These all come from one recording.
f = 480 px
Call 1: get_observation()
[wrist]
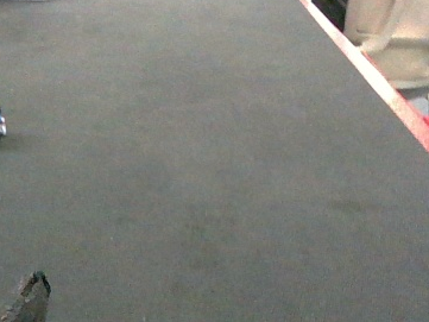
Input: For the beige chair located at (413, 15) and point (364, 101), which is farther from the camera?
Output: the beige chair located at (413, 15)
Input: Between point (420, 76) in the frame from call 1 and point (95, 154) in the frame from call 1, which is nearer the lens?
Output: point (95, 154) in the frame from call 1
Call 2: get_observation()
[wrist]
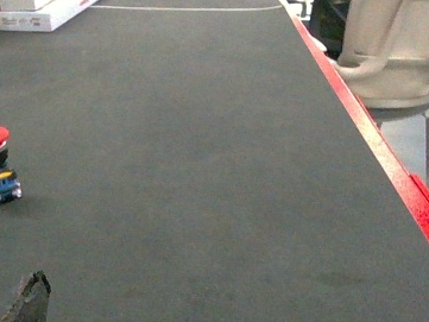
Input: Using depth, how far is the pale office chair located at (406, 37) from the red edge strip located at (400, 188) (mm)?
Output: 1169 millimetres
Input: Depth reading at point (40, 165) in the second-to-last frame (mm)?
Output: 438 millimetres
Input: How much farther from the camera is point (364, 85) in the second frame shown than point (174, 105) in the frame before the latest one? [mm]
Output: 1106 millimetres
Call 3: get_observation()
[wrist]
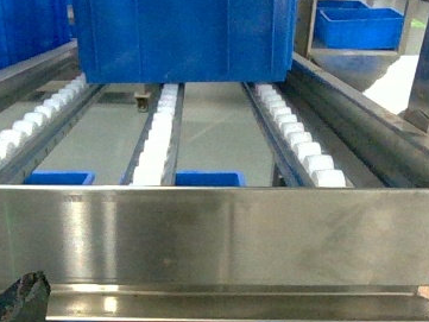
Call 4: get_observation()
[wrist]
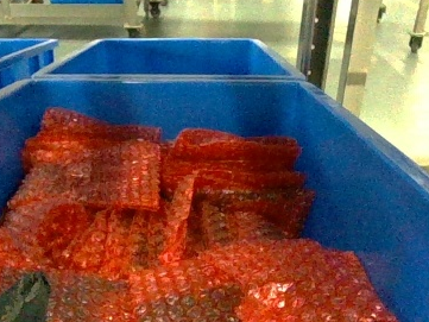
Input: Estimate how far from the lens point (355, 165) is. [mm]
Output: 379 millimetres
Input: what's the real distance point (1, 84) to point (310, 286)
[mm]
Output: 624 millimetres
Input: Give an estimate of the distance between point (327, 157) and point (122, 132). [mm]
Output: 233 millimetres
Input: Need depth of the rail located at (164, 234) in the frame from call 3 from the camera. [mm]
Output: 288 millimetres
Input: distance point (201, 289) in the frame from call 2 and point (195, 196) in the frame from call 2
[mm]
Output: 150 millimetres
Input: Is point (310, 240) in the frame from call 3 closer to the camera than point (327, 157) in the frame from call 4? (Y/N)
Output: Y
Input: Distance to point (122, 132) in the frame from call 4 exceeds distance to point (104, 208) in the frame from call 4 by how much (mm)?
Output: 130 millimetres
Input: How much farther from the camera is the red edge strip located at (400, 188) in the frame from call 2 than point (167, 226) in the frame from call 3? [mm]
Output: 285 millimetres
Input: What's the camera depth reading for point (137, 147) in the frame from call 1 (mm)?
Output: 478 millimetres
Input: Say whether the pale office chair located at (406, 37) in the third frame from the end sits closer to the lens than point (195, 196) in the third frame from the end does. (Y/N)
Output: N
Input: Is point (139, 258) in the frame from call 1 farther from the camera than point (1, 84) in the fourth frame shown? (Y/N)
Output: N
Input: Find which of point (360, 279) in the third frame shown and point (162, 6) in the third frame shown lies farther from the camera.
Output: point (162, 6) in the third frame shown
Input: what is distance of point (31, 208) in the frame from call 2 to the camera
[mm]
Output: 500 millimetres
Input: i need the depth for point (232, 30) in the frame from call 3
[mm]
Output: 713 millimetres
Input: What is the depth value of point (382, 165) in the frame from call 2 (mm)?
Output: 621 millimetres
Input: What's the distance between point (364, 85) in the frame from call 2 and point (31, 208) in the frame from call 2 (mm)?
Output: 1422 millimetres
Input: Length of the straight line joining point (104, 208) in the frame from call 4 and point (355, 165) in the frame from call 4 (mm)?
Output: 215 millimetres
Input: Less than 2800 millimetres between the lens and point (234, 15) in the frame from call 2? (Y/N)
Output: Y
